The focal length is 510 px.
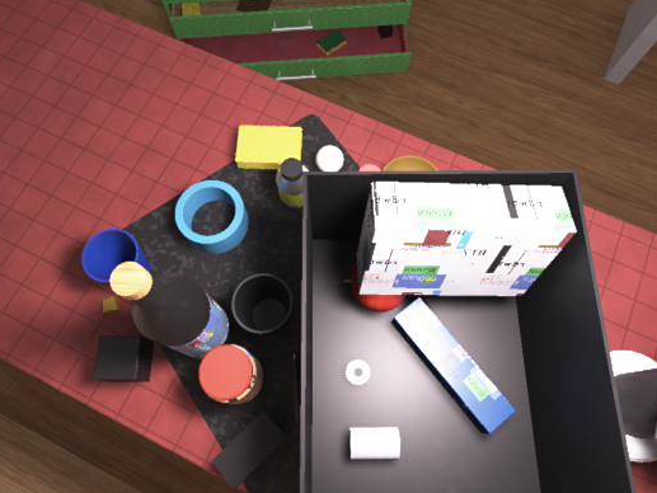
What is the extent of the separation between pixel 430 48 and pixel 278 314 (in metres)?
1.541

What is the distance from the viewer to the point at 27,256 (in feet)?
2.498

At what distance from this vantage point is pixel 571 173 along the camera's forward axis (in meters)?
0.559

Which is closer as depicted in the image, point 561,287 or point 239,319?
point 561,287

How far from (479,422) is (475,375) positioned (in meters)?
0.057

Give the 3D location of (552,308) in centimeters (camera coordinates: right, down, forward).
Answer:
(26.9, 7.4, 61.6)

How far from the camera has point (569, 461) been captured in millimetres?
575

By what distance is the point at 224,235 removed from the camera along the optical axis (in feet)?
2.356

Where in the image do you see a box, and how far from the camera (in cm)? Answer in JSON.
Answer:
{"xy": [459, 238], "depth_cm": 53.4}

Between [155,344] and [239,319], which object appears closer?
[239,319]

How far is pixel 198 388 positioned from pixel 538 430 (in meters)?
0.451

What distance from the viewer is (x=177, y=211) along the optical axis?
730 millimetres

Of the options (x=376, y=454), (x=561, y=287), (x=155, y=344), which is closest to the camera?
(x=561, y=287)

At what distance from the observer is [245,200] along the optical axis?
0.787 metres

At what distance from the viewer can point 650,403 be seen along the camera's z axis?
0.563m

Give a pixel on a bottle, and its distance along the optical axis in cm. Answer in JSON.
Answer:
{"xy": [291, 183], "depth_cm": 70.3}

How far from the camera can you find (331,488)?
2.158 ft

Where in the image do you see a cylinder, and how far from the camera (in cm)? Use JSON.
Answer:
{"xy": [374, 444], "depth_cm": 63.8}

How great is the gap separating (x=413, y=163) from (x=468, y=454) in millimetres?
421

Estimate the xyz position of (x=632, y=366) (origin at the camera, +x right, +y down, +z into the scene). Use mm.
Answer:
(400, 158, 676)

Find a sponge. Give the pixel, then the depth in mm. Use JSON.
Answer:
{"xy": [267, 146], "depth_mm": 781}
